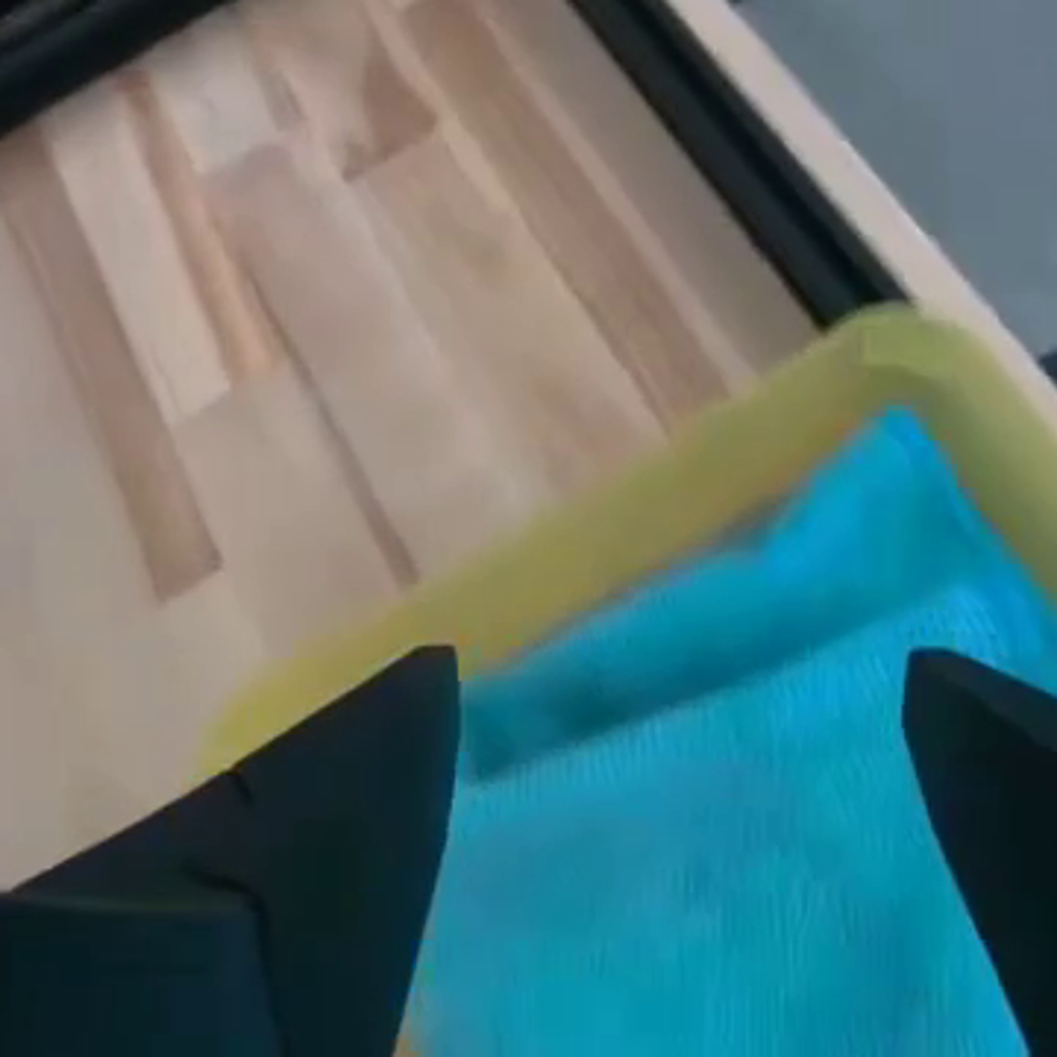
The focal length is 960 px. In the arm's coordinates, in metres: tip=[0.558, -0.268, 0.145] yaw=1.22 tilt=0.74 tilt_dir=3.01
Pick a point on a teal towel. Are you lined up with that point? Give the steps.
Teal towel: pixel (697, 905)
Spot straight below the gripper: (758, 768)
Offset right in the picture ≈ -0.012 m
Offset up in the picture ≈ -0.026 m
Picture right, in the arm's axes = (cos(yaw), sin(yaw)) = (cos(1.22), sin(1.22)) = (0.344, 0.939)
Picture up, in the arm's axes = (-sin(yaw), cos(yaw)) = (-0.939, 0.344)
Move = offset right × picture right + offset up × picture up = -0.012 × (0.344, 0.939) + (-0.026) × (-0.939, 0.344) = (0.020, -0.020) m
Goal = tip + move = (0.558, -0.268) + (0.020, -0.020) = (0.578, -0.288) m
Distance to move = √(0.020² + (-0.020)²) = 0.028 m
Lined up (within 0.02 m)? 0.028 ≥ 0.02, so no
